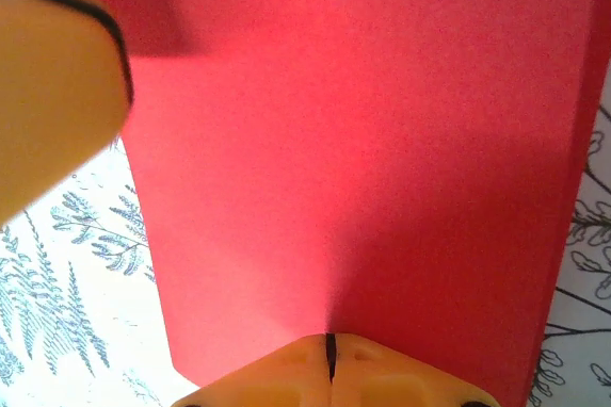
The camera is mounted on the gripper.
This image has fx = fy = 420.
how much to move the arm left or right and up or down so it lines up with the red sheet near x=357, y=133
Give it in metres.
=> right 0.004, up 0.051
